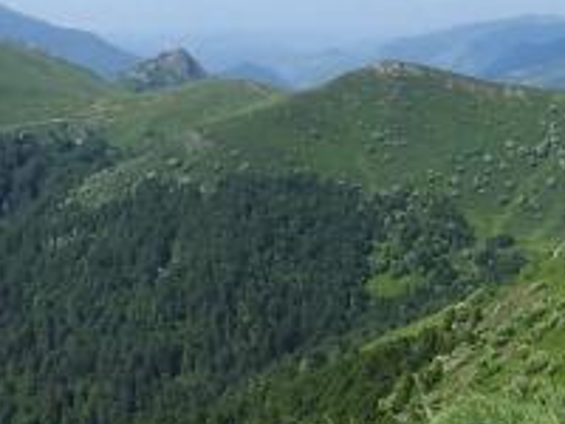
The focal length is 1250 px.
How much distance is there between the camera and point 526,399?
12672mm

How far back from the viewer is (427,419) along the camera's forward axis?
1154 centimetres

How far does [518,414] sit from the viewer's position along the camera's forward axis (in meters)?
11.5

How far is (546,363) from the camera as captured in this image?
3017 inches
